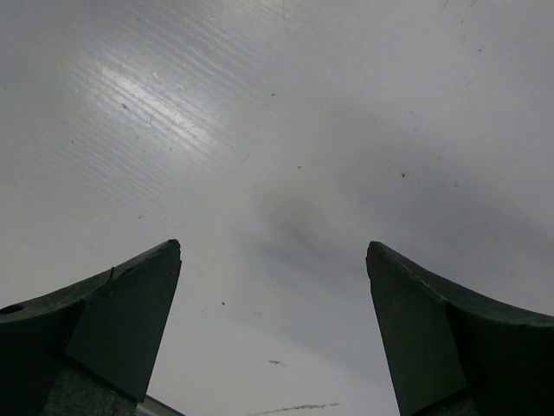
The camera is 0.192 metres above the tabletop.
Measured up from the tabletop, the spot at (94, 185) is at 0.000 metres.
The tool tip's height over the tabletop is 0.058 metres.
